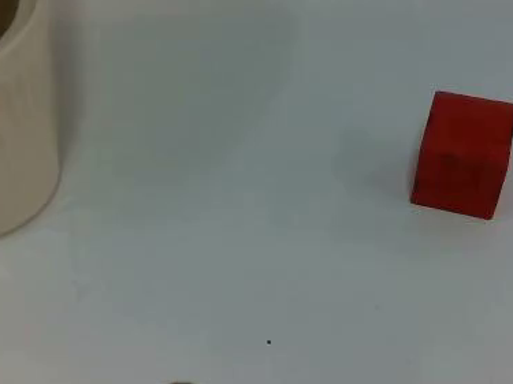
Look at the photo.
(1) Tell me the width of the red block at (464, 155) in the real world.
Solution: approximately 4.7 centimeters
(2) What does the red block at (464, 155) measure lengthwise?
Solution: approximately 6.8 centimeters
